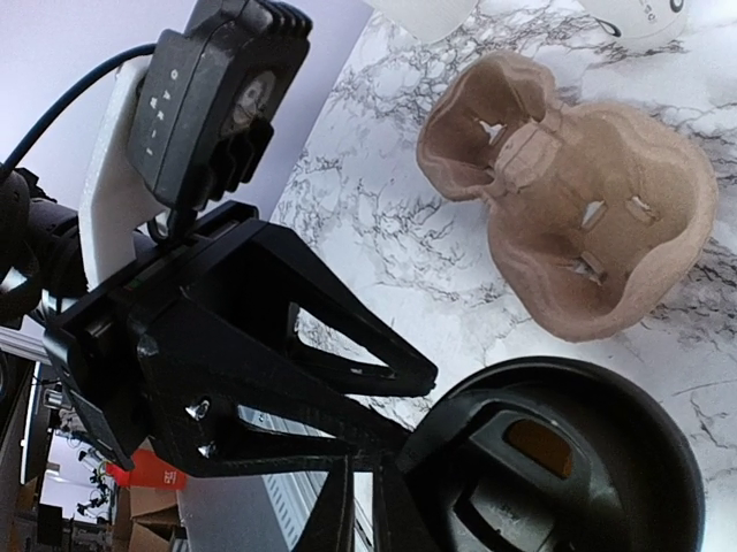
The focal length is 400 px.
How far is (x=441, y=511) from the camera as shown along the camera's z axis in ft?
0.272

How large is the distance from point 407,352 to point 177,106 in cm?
10.1

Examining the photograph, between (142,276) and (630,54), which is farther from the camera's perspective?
(630,54)

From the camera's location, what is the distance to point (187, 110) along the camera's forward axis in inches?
2.87

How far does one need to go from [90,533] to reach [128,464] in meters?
3.529

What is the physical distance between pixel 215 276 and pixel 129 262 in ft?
0.096

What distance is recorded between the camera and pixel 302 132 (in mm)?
648

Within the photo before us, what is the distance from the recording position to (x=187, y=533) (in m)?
0.608

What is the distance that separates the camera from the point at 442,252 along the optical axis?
11.43 inches

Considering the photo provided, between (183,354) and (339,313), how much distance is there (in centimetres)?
5.7

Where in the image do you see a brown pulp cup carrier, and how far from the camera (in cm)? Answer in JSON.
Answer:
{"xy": [576, 230], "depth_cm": 19.8}

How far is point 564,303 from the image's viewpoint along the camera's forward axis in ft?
0.522

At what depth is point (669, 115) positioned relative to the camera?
0.528ft

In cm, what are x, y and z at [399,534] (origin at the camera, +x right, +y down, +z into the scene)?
(0.7, 4.7, 6.1)

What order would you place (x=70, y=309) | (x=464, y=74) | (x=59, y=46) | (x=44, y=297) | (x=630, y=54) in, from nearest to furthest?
1. (x=70, y=309)
2. (x=44, y=297)
3. (x=630, y=54)
4. (x=464, y=74)
5. (x=59, y=46)

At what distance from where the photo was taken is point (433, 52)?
38.5cm

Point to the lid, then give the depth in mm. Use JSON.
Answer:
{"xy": [553, 459], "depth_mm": 72}

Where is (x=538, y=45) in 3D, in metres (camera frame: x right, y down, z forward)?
(0.142, -0.180, 0.257)

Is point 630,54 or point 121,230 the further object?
point 630,54
